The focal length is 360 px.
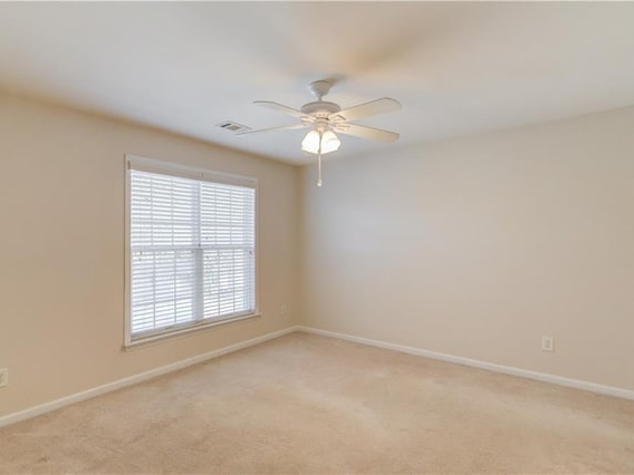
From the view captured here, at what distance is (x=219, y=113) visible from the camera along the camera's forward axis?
2.95 m

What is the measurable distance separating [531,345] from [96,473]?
3526mm

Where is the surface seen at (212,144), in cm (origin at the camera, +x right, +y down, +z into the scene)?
(-114, -101, 391)

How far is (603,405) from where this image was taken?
9.51 ft

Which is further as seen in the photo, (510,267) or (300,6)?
(510,267)

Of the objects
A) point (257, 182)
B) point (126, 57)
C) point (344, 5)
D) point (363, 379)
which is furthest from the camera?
point (257, 182)

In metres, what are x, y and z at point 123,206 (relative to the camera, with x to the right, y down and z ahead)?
(-1.72, -0.27, 3.15)

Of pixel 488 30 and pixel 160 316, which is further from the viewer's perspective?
pixel 160 316

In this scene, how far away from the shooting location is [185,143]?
144 inches

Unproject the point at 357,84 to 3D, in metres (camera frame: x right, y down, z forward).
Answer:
(0.27, -1.03, 2.46)

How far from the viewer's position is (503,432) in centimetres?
248

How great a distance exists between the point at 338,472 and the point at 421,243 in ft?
8.69

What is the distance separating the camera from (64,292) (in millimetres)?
2766

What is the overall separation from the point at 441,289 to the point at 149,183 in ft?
10.4

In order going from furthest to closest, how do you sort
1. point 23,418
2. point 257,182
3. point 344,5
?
point 257,182 > point 23,418 > point 344,5

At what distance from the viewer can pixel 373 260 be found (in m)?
4.48

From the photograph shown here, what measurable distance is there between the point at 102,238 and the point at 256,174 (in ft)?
6.55

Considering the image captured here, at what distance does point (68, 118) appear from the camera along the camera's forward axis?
9.19 feet

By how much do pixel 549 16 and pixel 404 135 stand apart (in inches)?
77.4

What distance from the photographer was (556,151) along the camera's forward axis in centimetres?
331

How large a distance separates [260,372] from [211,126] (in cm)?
238

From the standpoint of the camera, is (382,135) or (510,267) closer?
(382,135)

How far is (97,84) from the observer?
2376 mm
